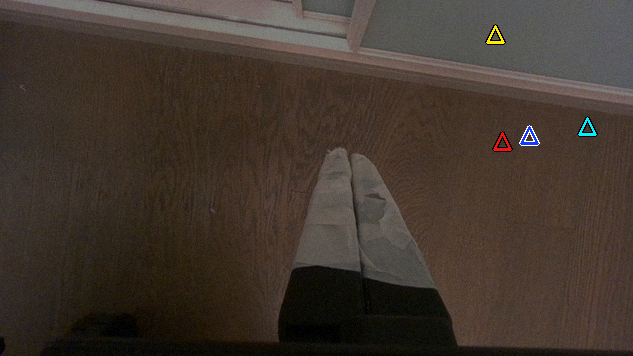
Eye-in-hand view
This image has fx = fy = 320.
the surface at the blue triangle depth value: 57 centimetres
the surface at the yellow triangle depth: 38 centimetres
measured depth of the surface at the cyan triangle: 57 centimetres
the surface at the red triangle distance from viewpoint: 57 centimetres
